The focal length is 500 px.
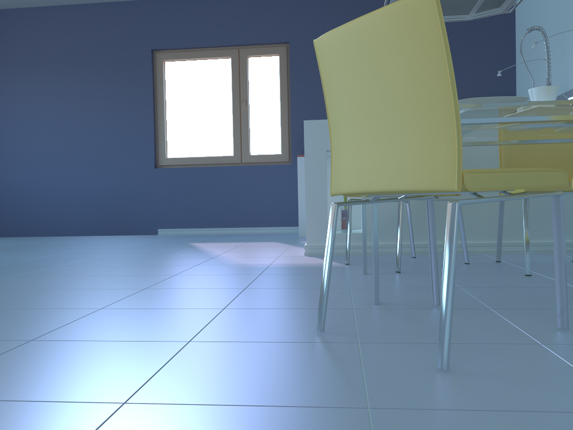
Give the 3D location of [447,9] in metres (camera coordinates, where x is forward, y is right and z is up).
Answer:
(3.27, 1.06, 1.35)

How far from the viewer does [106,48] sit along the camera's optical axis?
532 centimetres

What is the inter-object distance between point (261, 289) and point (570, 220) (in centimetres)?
197

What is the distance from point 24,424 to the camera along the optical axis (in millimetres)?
727

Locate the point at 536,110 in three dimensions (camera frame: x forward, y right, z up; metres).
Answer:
(1.49, 0.75, 0.32)

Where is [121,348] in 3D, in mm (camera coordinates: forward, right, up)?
(1105, -368, -297)

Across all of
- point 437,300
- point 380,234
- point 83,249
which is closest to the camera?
point 437,300

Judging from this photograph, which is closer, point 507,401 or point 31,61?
point 507,401

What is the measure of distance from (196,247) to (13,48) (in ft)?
11.8

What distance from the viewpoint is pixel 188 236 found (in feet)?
16.2

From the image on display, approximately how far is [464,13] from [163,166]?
132 inches

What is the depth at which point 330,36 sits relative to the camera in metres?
1.10

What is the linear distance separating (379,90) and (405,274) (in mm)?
1234

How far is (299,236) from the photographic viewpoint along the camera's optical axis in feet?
15.0

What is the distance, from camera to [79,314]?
57.4 inches

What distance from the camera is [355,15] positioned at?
5045 mm

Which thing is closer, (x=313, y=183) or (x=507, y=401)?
(x=507, y=401)

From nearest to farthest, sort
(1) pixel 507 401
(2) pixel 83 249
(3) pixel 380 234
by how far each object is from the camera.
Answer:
(1) pixel 507 401 < (3) pixel 380 234 < (2) pixel 83 249

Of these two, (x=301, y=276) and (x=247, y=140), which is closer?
(x=301, y=276)

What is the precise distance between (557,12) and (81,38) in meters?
4.59

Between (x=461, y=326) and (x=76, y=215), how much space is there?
16.4ft

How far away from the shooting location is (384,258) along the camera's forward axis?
106 inches

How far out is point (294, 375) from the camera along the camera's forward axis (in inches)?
35.7
